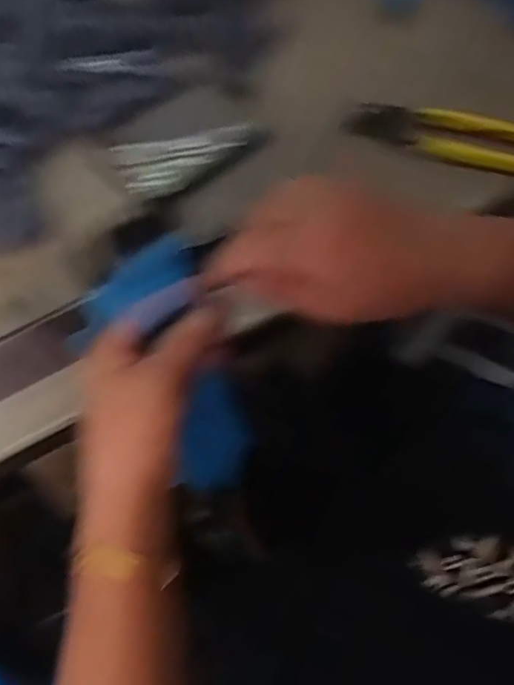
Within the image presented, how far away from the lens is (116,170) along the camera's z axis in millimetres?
500

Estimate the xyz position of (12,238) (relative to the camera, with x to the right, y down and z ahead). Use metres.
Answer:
(-0.202, -0.082, 0.459)

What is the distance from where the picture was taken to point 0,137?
1.579 feet

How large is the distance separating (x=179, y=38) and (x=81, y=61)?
9.9 cm

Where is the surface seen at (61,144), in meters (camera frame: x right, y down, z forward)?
(-0.171, -0.166, 0.500)

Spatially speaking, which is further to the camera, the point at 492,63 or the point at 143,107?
the point at 492,63

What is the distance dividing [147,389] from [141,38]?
0.417 m

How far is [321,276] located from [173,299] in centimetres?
8.3

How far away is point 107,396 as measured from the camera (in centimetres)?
28.7

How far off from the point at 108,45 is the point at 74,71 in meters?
0.047

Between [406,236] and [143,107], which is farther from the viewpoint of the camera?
[143,107]

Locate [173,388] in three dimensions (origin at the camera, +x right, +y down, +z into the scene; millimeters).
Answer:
(-45, 26, 290)

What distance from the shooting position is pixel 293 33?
1.922 feet

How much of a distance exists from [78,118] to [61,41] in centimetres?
8.1

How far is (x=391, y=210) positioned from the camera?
0.332 m

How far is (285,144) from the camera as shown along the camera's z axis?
1.652 feet

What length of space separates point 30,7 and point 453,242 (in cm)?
44.9

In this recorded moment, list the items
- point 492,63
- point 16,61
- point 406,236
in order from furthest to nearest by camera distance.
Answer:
point 492,63
point 16,61
point 406,236

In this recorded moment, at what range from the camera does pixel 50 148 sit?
49.3 cm

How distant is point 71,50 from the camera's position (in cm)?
53.9

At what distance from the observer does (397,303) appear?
319mm

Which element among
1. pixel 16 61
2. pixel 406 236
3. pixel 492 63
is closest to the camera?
pixel 406 236
